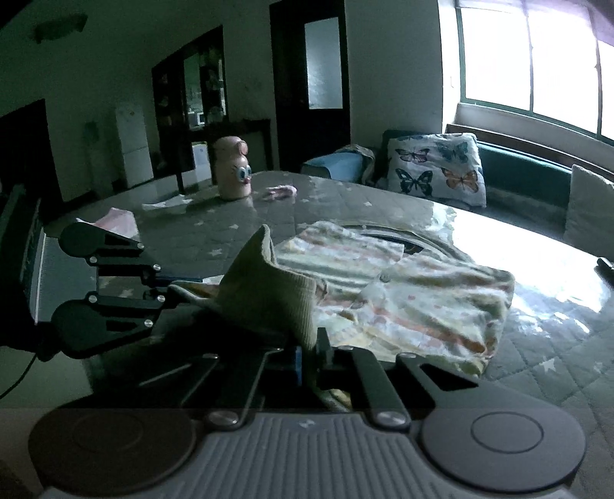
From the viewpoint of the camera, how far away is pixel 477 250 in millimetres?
422

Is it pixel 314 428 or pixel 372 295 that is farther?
pixel 372 295

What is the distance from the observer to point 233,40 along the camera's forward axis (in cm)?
240.4

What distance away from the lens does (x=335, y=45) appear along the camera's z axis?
2151 millimetres

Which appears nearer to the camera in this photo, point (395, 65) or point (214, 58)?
point (395, 65)

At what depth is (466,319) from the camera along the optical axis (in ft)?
0.915

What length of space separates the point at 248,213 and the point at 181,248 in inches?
6.77

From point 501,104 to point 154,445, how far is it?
2907mm

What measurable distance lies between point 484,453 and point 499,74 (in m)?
2.936

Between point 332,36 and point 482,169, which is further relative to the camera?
point 332,36

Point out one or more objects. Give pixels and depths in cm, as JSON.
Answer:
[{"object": "pink bottle", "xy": [232, 169], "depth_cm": 64.3}, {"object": "table", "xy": [537, 369], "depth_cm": 20.9}, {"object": "butterfly cushion", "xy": [438, 169], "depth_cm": 149.9}, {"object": "garment", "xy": [415, 299], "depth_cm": 31.8}]

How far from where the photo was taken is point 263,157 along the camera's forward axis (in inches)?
115.53

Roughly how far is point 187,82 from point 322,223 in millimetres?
4385

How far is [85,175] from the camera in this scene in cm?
334.0

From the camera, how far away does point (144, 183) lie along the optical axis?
406.2 cm

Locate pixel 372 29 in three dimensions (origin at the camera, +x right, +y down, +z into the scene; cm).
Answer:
(50.9, -181.4, 158.8)

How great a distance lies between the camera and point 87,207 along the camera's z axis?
342.6cm

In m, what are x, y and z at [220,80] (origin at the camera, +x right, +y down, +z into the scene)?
(-1.081, -2.326, 2.933)
